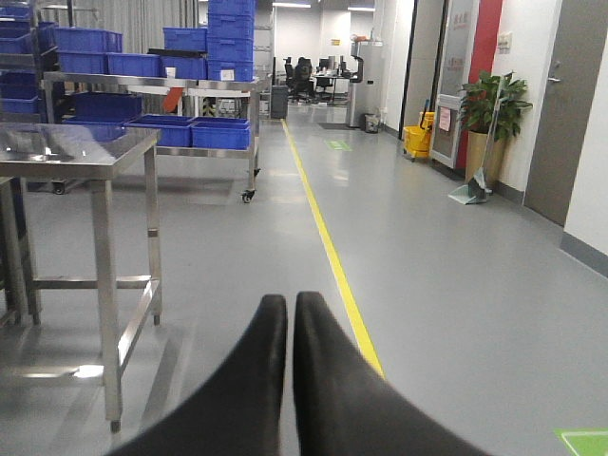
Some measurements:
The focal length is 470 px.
[request] how far away is the point at (240, 74) from the camera in this shot
Measure in m.
[reply] 3.43
[request] How far off is the point at (350, 351) from whoever took this picture, in m?
[reply] 0.09
[request] How far back from the lens is the point at (221, 296), in m?
[reply] 2.10
[request] Please verify whether the lens is less than 2 m from the point at (58, 173).
[reply] yes
[request] Taking depth into account, what's the distance between the point at (221, 296) and the point at (305, 243), in m?
[reply] 0.80
[request] How far apart are the point at (240, 74) and the point at (315, 365) in real space, point to point, in m?
[reply] 3.51
[request] What depth does the camera see the point at (315, 365) at, in m?
[reply] 0.08
[request] How far is the point at (305, 243) from me, looking through this camera, in m?
[reply] 2.77
